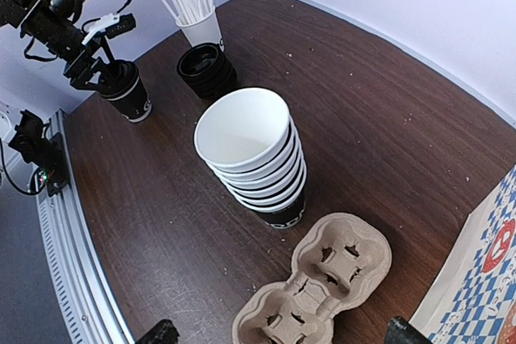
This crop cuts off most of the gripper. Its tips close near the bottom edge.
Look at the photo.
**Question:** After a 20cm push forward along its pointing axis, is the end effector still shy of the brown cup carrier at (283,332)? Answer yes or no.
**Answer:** no

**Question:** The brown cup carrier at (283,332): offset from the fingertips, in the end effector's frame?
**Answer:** right 0.6cm, down 22.5cm and forward 17.2cm

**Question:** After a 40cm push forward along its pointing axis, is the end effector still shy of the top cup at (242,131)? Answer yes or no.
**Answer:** no

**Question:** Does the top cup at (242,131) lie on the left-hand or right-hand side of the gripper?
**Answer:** left

